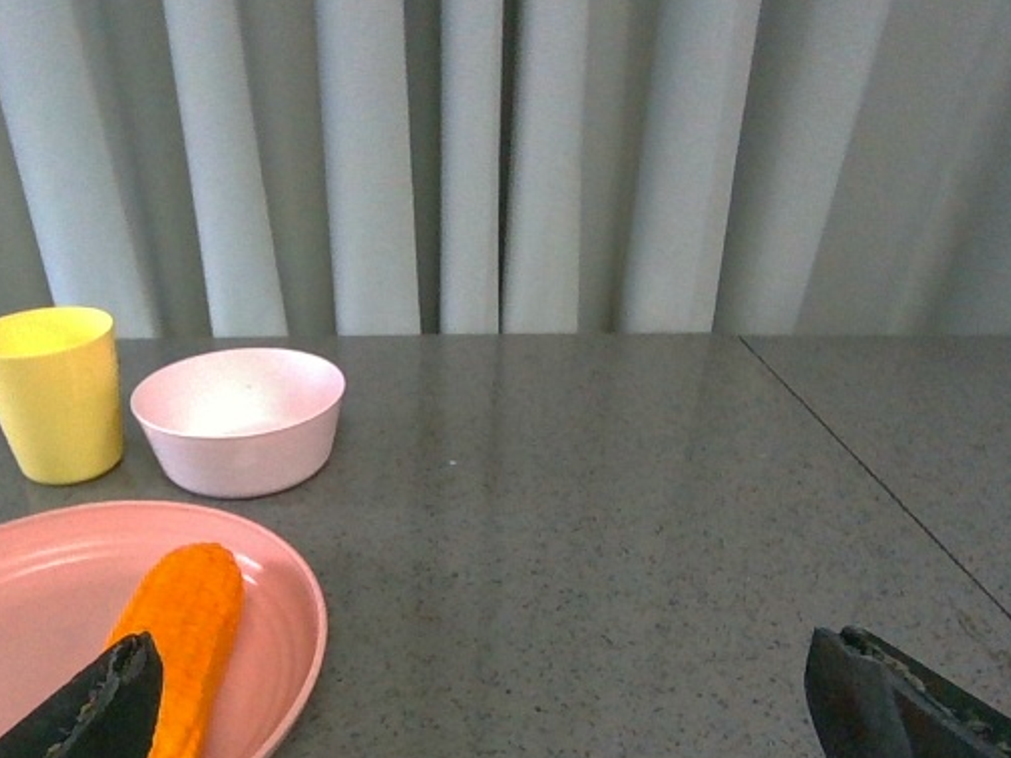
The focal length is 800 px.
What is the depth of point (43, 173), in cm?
58.4
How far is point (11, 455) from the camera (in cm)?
48.9
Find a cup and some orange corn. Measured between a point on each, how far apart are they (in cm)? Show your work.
Cup: pixel (43, 360), depth ~ 40.4 cm
Orange corn: pixel (185, 602), depth ~ 30.3 cm
Difference in the image plane ~ 14.5 cm
Depth difference = 40.4 - 30.3 = 10.1 cm
Distance = sqrt(difference in the image plane**2 + depth difference**2) = sqrt(14.5**2 + 10.1**2) = 17.7 cm
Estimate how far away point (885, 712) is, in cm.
8.5
